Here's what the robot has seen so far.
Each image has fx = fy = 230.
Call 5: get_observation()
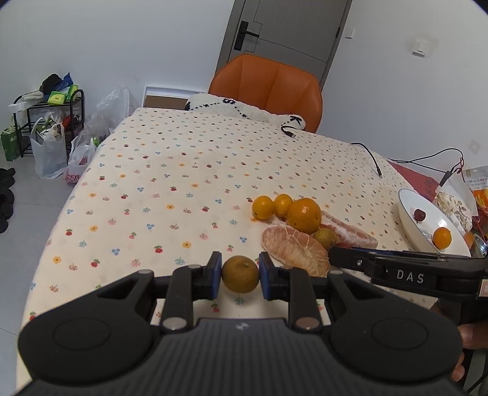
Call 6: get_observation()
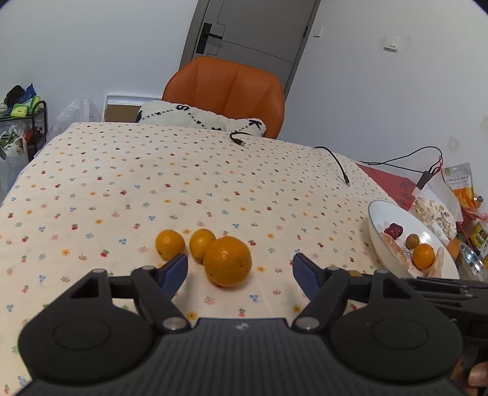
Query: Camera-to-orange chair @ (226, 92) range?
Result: 845 millimetres
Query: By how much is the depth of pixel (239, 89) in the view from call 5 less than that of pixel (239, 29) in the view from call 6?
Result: 375 millimetres
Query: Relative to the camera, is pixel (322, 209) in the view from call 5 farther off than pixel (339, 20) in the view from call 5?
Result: nope
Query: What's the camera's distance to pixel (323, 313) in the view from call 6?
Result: 65 millimetres
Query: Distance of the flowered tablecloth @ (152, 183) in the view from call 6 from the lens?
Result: 265 millimetres
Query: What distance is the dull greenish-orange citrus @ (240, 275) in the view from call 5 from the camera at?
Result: 133 millimetres
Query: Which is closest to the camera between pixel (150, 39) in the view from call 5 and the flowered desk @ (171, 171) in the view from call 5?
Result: the flowered desk @ (171, 171) in the view from call 5
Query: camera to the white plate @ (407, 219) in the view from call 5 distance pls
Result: 278 millimetres
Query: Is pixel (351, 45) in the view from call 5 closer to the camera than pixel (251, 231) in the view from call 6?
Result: nope
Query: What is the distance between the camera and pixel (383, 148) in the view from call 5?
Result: 1119 millimetres
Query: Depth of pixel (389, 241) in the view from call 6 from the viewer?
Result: 257 millimetres
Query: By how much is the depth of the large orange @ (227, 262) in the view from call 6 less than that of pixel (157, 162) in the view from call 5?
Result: 124 millimetres
